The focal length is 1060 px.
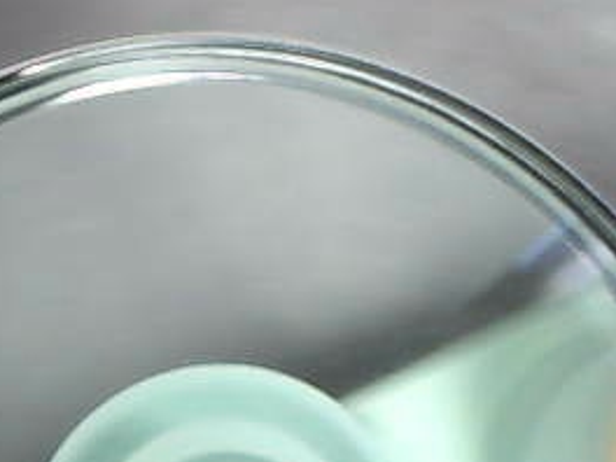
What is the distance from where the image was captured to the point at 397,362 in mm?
393

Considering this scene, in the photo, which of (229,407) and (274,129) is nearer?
(229,407)

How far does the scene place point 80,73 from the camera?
15.9 centimetres

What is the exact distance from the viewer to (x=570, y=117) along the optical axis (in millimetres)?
453

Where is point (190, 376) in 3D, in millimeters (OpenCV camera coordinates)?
(-14, 17, 120)

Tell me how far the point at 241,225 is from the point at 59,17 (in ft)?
0.38

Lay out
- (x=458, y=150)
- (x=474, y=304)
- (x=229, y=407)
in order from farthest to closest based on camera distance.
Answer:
(x=474, y=304)
(x=458, y=150)
(x=229, y=407)

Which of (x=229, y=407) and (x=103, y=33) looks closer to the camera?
(x=229, y=407)

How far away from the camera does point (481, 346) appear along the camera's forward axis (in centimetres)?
35.8

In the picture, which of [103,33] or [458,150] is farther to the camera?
[103,33]

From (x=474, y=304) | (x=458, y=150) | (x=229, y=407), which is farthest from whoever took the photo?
(x=474, y=304)

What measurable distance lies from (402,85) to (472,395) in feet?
0.61

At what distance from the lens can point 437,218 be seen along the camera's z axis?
41.4cm

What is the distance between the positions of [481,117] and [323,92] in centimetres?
2.5

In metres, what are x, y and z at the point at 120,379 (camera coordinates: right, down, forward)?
(-0.068, 0.054, 0.377)

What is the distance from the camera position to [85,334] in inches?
14.91

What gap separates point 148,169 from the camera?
1.280 feet

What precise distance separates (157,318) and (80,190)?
5.5 cm

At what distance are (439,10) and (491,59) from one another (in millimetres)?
30

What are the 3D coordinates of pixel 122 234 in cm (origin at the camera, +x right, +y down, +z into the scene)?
(-6.8, 0.1, 38.6)

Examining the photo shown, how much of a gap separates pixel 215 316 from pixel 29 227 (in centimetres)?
7.6

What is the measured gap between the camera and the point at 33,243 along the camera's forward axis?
1.240 feet

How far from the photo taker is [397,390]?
34.6 centimetres
